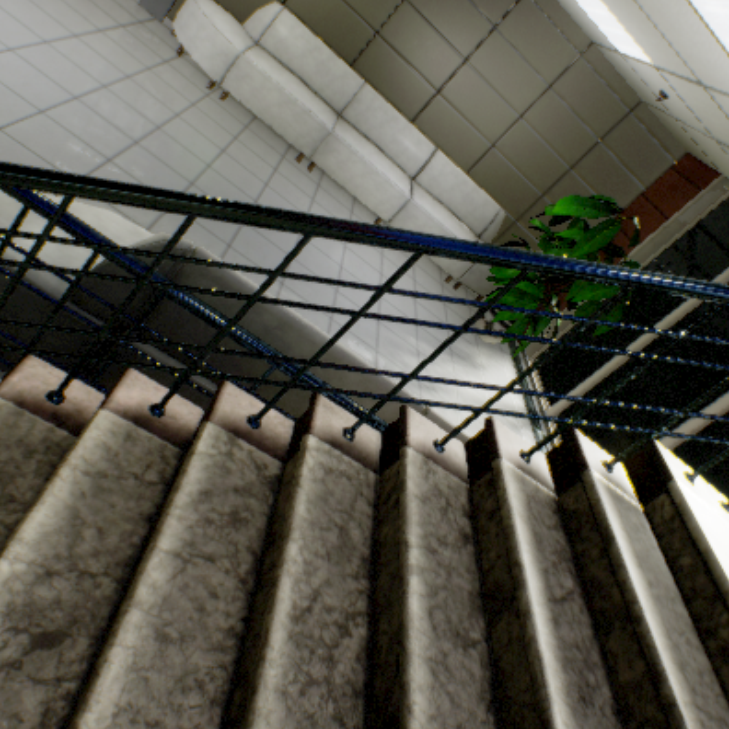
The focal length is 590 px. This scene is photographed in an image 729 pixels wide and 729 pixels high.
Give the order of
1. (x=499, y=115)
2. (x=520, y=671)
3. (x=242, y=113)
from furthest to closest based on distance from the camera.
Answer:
(x=499, y=115) > (x=242, y=113) > (x=520, y=671)

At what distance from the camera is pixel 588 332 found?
727 centimetres

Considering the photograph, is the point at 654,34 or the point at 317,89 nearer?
the point at 654,34

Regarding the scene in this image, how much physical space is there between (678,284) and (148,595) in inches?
68.2

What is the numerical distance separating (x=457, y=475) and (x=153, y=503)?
102 cm

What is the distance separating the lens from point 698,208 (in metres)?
6.63

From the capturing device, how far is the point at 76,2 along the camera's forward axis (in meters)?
5.65

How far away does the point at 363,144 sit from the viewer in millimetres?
6908

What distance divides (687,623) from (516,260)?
1.25 meters

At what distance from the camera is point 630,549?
1894 mm

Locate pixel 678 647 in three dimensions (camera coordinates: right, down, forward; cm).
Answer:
(90, 80, 167)

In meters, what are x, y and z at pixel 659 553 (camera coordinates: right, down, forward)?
(1.05, 0.66, 2.05)

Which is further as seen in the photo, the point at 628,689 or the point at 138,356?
the point at 138,356

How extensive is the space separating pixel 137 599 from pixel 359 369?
91cm

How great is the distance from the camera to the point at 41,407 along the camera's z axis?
6.95ft

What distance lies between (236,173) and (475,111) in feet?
11.1

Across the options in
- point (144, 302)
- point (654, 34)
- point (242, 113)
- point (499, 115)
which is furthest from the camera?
point (499, 115)

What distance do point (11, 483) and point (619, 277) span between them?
1.94 meters

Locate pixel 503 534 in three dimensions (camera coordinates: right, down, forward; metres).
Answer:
(0.46, 0.54, 1.91)

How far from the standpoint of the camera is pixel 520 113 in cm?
714

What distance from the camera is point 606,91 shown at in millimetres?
6905

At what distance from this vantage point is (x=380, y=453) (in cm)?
227

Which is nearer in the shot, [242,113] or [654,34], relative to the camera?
[654,34]
